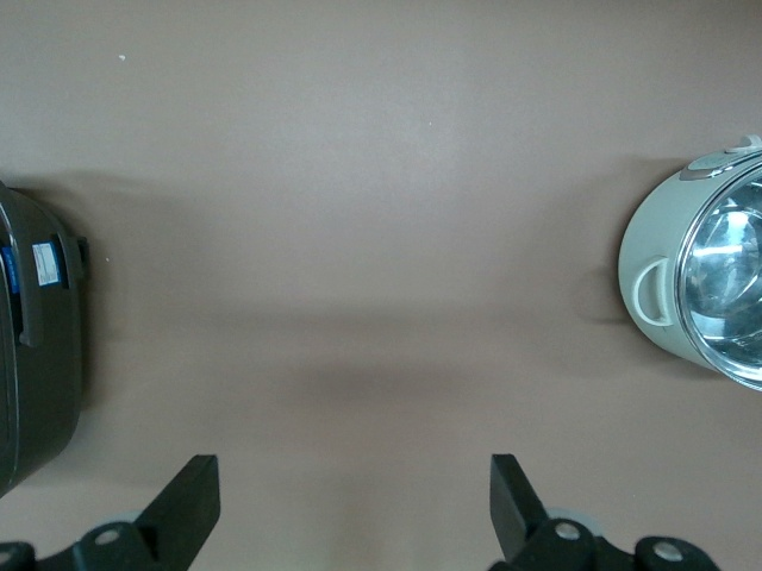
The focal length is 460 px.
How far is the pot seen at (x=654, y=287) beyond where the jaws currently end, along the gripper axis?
12.6 in
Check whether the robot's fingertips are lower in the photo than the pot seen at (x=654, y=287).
Yes
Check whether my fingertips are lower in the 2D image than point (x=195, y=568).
No
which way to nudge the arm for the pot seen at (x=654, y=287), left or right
Right
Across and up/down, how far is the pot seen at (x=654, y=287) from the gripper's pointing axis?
Right 11.5 in / up 1.5 in
